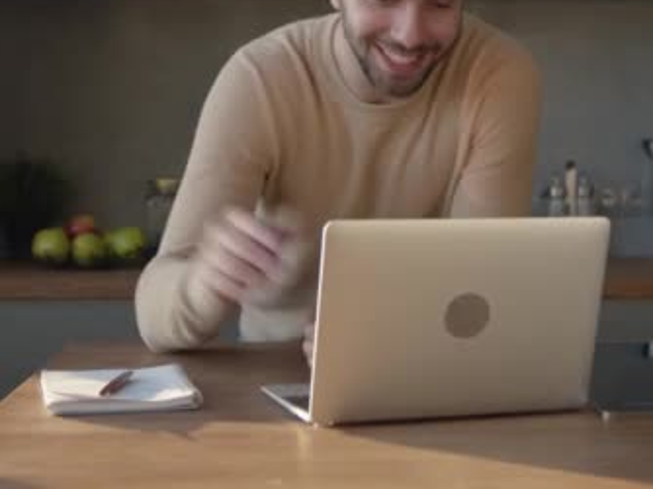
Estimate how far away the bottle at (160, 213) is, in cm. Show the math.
Edges: (176, 177), (152, 253)
Physical span: about 19.2 cm
Apparent span = sqrt((176 - 152)^2 + (253 - 177)^2) = 80 px
Focal length: about 1400 px
Depth = focal length * physical span / apparent span = 1400 * 19.2 / 80 = 336.0 cm
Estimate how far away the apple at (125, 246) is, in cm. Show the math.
Edges: (105, 242), (146, 242)
Physical span: about 9.2 cm
Apparent span = 146 - 105 = 41 px
Depth = focal length * physical span / apparent span = 1400 * 9.2 / 41 = 314.1 cm
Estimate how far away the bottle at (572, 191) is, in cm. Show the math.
Edges: (570, 159), (572, 215)
Physical span: about 13.7 cm
Apparent span = sqrt((572 - 570)^2 + (215 - 159)^2) = 56 px
Depth = focal length * physical span / apparent span = 1400 * 13.7 / 56 = 342.5 cm
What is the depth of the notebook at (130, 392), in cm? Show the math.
Edges: (41, 393), (196, 386)
Physical span: about 16.7 cm
Apparent span = sqrt((196 - 41)^2 + (393 - 386)^2) = 155 px
Depth = focal length * physical span / apparent span = 1400 * 16.7 / 155 = 150.8 cm
